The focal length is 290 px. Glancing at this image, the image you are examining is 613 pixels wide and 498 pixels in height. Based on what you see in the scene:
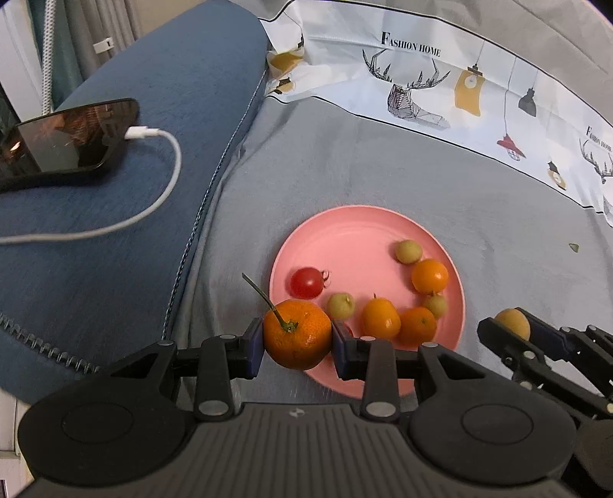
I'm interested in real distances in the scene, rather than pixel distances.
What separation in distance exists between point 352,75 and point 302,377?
0.52 meters

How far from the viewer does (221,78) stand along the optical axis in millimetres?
272

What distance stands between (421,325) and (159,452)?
0.785 ft

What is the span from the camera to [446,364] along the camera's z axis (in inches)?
3.27

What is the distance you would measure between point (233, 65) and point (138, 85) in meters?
0.14

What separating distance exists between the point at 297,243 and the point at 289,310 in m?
0.15

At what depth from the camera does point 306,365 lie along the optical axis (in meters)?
0.12

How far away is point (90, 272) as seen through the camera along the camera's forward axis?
0.14 metres

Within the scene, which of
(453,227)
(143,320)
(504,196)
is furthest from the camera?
(504,196)

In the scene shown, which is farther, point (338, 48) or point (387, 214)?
point (338, 48)

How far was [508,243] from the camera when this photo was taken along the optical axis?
325 millimetres

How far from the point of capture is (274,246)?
286mm

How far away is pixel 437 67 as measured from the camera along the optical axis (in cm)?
42.2

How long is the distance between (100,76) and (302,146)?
0.891 ft

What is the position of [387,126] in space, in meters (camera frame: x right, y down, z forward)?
(0.144, -0.210, 0.413)

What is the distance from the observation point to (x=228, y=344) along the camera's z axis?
0.10 metres

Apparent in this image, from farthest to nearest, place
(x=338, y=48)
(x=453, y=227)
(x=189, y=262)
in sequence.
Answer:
1. (x=338, y=48)
2. (x=453, y=227)
3. (x=189, y=262)

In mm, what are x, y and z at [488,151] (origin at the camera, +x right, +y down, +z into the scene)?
(346, -192, 411)

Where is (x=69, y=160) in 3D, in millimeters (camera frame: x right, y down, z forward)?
(-149, -62, 132)

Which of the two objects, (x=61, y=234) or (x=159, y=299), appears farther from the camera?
(x=159, y=299)

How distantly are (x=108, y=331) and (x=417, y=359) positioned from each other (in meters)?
0.17

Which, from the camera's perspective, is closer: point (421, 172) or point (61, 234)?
point (61, 234)

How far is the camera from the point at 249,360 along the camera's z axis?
9.6 centimetres
